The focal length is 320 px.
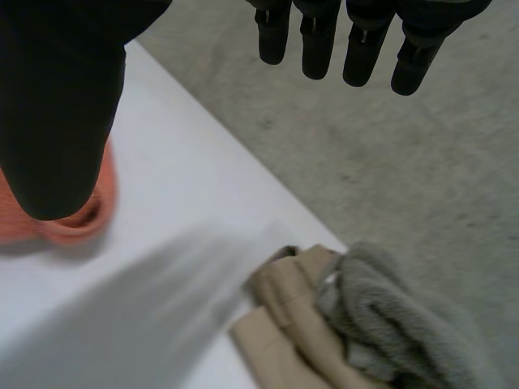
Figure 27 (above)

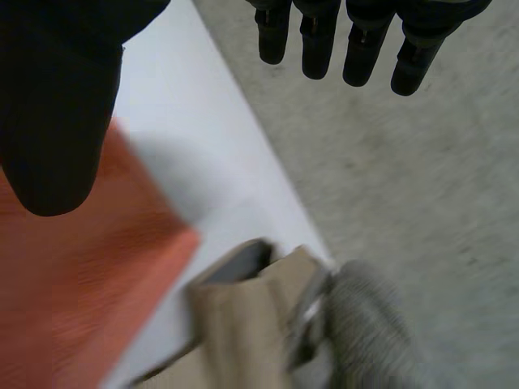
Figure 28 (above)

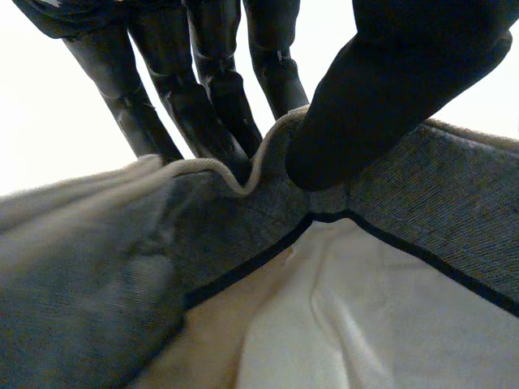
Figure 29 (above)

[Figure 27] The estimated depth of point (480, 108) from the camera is 56.9 cm.
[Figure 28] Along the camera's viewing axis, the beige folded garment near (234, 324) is 16.6 cm out.
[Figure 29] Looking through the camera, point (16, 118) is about 53.2 cm away.
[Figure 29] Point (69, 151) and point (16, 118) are 9.2 cm apart.
